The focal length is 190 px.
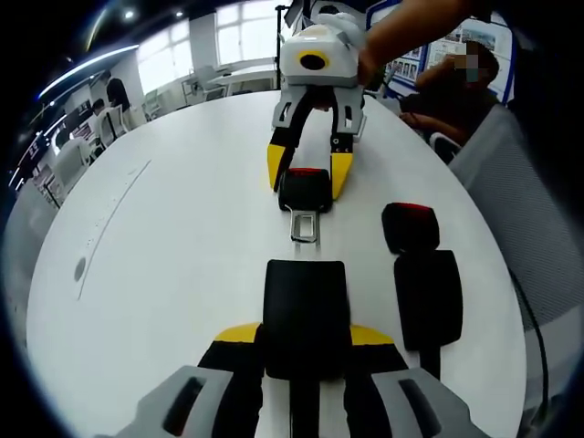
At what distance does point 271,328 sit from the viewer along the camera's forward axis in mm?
94

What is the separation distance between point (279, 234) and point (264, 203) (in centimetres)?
4.4

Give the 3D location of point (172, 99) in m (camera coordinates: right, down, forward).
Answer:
(-2.721, -2.812, 2.655)

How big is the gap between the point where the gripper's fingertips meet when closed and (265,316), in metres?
0.031

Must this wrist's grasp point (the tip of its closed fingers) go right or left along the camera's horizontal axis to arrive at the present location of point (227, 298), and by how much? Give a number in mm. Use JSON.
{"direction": "left", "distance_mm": 61}

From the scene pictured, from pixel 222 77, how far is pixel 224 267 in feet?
6.850

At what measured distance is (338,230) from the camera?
0.573 ft

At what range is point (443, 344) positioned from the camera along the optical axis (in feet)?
0.305

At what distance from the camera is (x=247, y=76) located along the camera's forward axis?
1.286 metres

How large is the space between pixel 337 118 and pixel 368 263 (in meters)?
0.149

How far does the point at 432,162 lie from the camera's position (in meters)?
0.259

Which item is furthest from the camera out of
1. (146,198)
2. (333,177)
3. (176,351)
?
(146,198)

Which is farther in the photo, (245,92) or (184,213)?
(245,92)

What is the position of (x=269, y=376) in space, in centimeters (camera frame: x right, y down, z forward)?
(-1.8, 7.8, 8.4)

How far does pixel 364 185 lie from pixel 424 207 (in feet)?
0.260

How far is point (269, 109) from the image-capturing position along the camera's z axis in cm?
39.1

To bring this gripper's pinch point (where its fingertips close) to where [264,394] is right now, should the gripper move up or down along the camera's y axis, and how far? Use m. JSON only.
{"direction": "down", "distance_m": 0.050}

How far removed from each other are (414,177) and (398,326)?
201 millimetres

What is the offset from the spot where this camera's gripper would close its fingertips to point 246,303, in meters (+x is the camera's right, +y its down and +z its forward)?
(-0.045, -0.006, 0.020)

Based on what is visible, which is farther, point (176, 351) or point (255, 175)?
point (255, 175)

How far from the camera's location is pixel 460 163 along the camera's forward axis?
0.795 ft

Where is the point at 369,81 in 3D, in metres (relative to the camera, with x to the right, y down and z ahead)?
(0.081, -0.184, 0.171)

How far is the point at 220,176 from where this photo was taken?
0.226 metres

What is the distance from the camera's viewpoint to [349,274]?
0.149m

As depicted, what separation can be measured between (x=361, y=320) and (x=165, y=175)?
32.3 cm

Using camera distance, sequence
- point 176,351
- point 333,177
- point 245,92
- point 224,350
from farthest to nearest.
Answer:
point 245,92, point 333,177, point 176,351, point 224,350

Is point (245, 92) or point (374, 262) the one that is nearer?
point (374, 262)
